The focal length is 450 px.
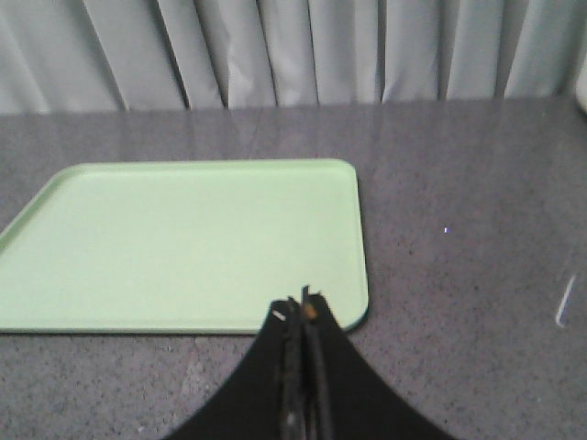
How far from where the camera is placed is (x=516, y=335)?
1.171 feet

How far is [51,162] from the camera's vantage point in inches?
24.95

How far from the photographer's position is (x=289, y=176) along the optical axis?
55.2 cm

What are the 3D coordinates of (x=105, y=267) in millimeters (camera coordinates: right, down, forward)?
(-181, 56, 442)

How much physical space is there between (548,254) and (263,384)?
0.426 meters

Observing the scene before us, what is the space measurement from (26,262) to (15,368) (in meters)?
0.129

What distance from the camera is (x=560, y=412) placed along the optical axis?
0.305 meters

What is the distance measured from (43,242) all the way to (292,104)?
429 mm

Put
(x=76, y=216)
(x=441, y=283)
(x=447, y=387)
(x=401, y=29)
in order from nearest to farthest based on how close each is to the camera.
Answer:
(x=447, y=387) → (x=441, y=283) → (x=76, y=216) → (x=401, y=29)

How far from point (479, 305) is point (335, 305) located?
0.394 ft

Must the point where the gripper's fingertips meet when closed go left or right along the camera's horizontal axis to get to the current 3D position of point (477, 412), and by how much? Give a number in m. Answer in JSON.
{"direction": "right", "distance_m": 0.124}

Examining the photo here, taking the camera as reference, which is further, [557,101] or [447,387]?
[557,101]

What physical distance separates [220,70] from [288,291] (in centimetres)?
45.8

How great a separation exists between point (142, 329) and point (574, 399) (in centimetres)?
32.4

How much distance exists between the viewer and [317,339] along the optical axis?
0.090 meters

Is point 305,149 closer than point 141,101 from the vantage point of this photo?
Yes

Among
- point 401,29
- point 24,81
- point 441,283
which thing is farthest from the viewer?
point 24,81

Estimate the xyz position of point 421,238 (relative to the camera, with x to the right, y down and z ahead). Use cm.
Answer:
(13.1, 2.9, 45.4)

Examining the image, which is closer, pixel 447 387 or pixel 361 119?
pixel 447 387

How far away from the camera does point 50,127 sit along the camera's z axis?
0.734 meters

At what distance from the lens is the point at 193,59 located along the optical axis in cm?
71.0

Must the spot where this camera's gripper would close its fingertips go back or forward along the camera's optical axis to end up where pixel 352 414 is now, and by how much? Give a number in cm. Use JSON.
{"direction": "back", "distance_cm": 5.0}

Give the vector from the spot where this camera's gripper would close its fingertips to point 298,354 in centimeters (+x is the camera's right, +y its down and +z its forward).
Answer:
(-0.1, -0.3, -2.7)

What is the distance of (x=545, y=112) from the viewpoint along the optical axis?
0.658 meters

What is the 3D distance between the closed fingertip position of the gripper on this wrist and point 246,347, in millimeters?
262

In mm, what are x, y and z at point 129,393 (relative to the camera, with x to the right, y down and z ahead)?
(-119, 137, 339)

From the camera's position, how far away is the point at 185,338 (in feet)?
1.225
